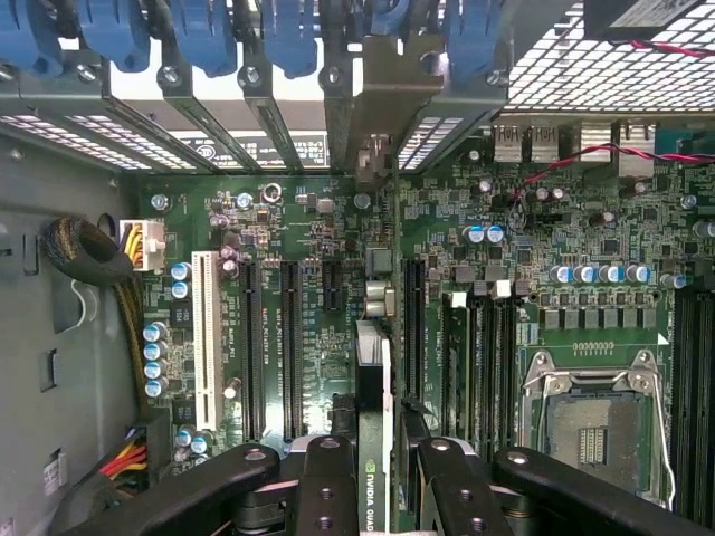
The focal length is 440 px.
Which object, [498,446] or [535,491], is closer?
[535,491]

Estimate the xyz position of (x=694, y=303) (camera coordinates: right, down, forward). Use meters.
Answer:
(0.177, 0.016, 0.228)

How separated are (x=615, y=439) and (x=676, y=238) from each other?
0.363 ft

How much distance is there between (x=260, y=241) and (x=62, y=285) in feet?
0.28

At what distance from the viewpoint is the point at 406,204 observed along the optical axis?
8.75 inches

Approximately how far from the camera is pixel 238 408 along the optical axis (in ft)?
0.72

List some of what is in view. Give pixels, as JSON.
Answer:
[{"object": "gpu", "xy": [372, 391]}]

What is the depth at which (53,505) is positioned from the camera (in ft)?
0.53

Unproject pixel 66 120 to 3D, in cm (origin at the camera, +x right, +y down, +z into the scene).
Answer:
(-8.4, -4.4, 12.6)

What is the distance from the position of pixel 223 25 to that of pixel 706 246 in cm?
25.5

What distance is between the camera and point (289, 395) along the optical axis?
222mm

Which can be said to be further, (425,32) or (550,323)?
(550,323)

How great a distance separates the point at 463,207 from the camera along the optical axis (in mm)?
223

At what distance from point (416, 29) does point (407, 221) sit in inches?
4.78

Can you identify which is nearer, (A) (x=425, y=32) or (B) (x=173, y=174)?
(A) (x=425, y=32)

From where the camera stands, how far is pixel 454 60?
0.341ft

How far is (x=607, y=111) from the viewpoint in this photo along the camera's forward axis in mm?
183

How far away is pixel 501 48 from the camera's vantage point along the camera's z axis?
0.11m
